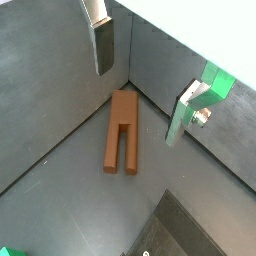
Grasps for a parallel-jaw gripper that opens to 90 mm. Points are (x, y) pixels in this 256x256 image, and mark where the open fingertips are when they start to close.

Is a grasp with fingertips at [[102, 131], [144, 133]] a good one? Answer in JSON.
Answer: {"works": true}

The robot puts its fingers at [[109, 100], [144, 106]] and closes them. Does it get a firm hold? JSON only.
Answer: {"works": false, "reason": "off_balance"}

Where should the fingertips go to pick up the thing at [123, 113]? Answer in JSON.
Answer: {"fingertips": [[104, 129], [142, 132]]}

